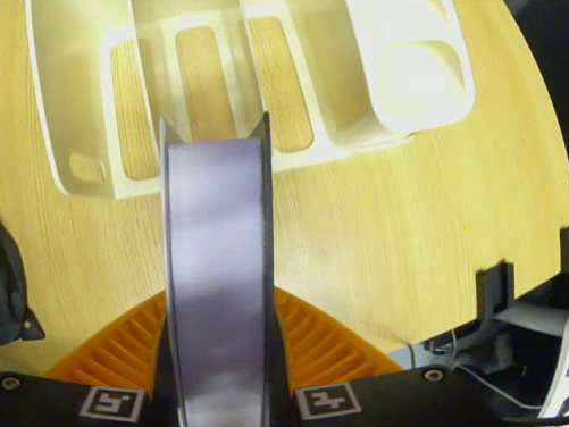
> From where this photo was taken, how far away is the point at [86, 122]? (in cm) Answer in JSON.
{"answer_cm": 30.4}
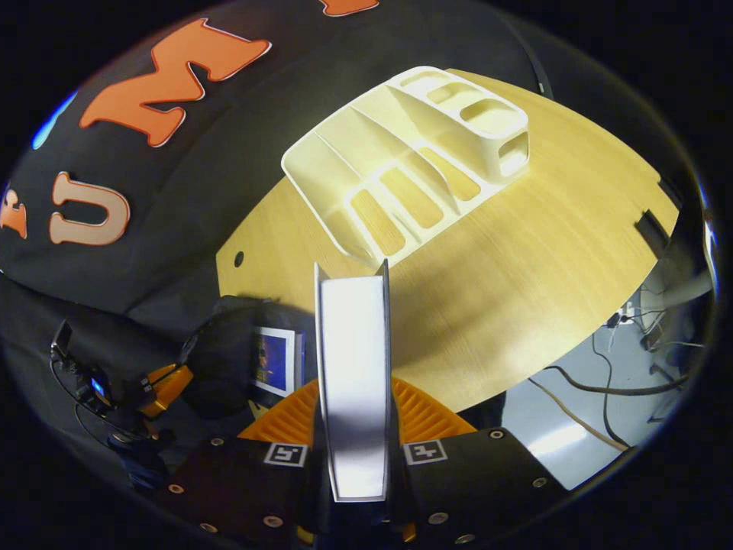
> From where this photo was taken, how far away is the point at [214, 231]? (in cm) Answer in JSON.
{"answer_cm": 69.0}
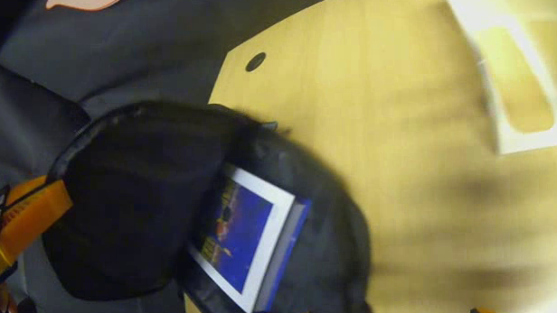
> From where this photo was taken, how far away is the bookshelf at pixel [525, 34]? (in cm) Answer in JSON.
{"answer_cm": 22.7}
